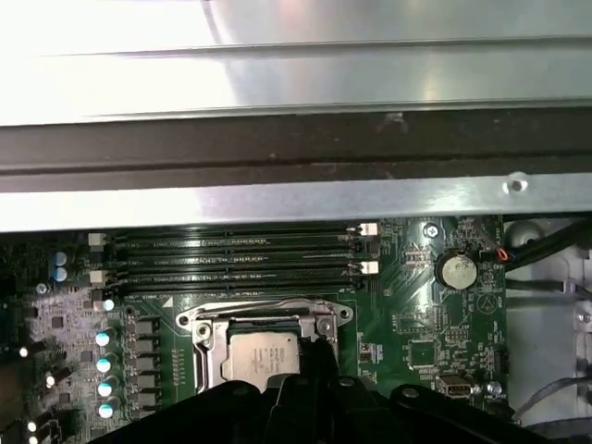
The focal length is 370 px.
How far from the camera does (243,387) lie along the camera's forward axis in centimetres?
11.1

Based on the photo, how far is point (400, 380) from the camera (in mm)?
217

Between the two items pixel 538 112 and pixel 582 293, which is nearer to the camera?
pixel 538 112

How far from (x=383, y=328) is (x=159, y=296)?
133mm

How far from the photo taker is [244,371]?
0.209 meters

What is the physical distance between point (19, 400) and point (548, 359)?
1.065 feet

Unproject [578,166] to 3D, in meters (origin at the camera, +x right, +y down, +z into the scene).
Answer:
(0.051, -0.011, 0.065)

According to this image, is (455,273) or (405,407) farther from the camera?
(455,273)

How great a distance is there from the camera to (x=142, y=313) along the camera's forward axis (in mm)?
215

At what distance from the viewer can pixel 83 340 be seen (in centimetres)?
21.4

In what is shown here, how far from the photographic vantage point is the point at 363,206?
0.064 meters

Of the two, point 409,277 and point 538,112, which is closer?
point 538,112

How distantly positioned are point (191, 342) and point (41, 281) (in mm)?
95

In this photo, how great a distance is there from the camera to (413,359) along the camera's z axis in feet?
0.712

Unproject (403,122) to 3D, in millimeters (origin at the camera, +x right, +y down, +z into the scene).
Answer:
(19, -18, 63)

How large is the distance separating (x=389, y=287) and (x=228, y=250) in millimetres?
97

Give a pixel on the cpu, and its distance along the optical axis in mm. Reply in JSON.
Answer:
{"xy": [262, 356], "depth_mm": 208}

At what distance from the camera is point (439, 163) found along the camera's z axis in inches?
2.52
